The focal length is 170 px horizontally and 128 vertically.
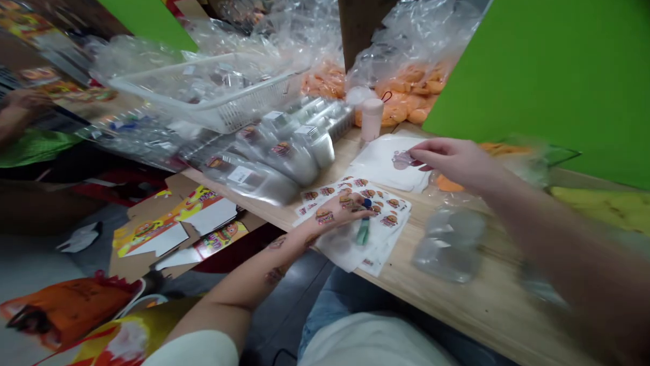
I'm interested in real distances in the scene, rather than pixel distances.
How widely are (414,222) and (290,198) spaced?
1.042 ft

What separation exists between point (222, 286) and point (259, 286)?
0.171 ft

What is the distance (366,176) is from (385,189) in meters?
0.072

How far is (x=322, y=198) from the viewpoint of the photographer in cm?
45.5

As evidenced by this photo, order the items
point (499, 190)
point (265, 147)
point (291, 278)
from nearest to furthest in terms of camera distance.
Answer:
point (499, 190), point (265, 147), point (291, 278)

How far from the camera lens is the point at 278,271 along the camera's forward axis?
0.899 feet

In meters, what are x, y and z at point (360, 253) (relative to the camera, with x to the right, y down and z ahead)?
(0.077, 0.201, 0.367)

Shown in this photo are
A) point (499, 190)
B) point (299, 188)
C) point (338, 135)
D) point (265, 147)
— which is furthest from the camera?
point (338, 135)

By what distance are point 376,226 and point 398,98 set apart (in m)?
0.527

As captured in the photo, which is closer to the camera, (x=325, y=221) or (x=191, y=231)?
(x=325, y=221)

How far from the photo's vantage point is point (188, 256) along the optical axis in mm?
542

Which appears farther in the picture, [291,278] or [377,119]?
[291,278]

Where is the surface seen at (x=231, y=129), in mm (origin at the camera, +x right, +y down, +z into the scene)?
(-263, -204, 489)

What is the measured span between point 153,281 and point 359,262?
1590 millimetres

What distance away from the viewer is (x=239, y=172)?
329 mm

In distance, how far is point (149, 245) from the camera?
56.6 centimetres

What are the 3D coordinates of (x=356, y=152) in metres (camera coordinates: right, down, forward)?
(0.102, -0.134, 0.542)

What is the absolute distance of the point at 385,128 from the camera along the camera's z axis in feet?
1.854

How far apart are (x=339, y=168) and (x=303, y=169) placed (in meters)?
0.135

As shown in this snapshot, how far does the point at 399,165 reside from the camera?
25.6cm

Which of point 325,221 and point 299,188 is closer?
point 325,221

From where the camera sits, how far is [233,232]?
1.848 ft

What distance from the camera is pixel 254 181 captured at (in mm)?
334
